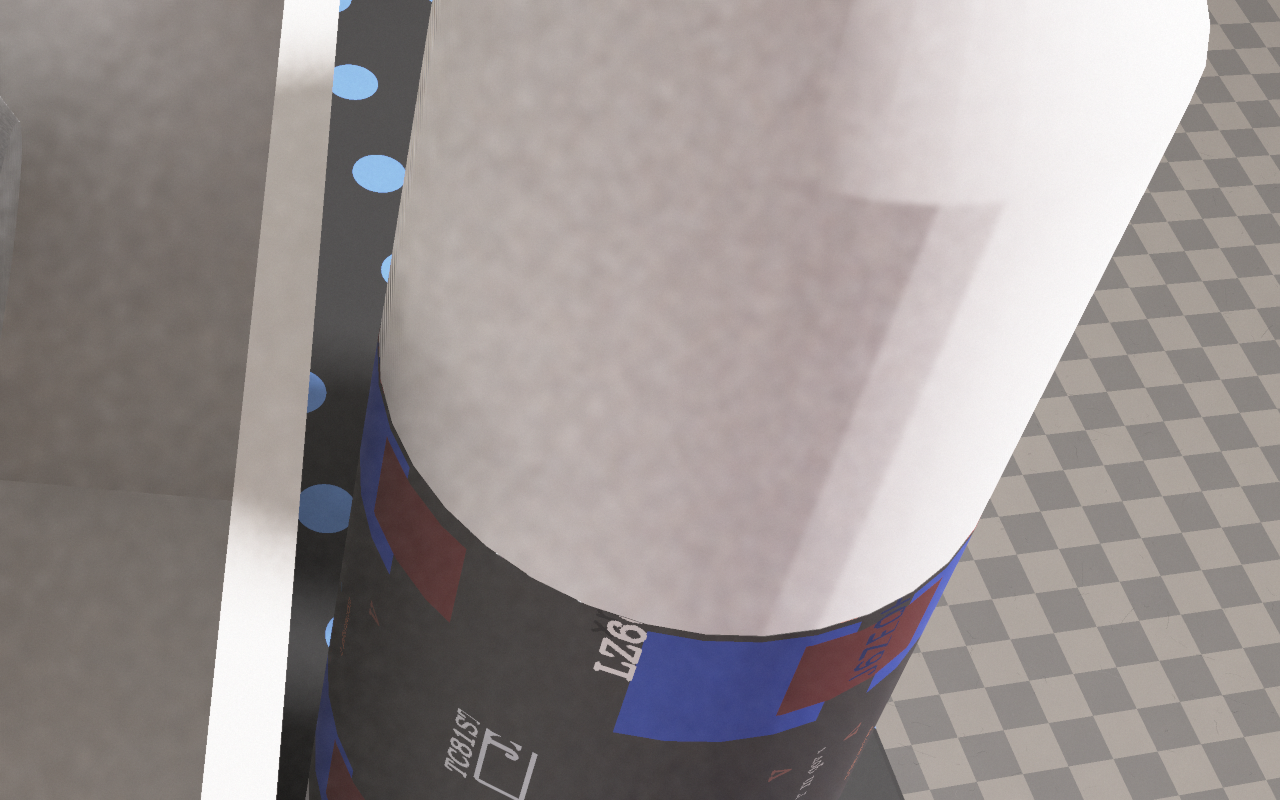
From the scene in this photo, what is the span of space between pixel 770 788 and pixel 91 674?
6.78 inches

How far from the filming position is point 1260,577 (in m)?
1.526

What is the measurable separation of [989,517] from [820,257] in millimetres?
1304

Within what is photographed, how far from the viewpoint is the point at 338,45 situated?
57.4 cm

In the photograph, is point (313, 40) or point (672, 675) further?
point (313, 40)

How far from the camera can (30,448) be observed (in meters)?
0.455

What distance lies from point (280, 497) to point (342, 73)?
31.9cm

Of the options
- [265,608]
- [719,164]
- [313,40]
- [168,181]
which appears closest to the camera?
[719,164]

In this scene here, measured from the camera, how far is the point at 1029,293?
245mm

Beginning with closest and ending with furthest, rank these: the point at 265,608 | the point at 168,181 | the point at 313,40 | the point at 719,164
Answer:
the point at 719,164 → the point at 265,608 → the point at 313,40 → the point at 168,181

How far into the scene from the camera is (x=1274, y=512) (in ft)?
5.144

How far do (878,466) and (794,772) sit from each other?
74 mm

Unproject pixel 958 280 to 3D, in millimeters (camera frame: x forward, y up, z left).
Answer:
(237, 13, -34)

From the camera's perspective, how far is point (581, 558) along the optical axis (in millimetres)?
276

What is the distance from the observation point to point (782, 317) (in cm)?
23.8

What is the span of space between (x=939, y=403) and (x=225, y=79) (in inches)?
6.85

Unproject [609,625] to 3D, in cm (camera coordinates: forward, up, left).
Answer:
(28.3, -2.9, 0.4)

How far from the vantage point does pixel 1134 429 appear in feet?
5.231

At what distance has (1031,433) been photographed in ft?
5.158

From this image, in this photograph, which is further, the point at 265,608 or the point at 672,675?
the point at 672,675

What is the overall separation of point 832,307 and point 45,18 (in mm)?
187

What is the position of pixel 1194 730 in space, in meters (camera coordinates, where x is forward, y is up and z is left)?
(1.429, -0.212, -0.355)
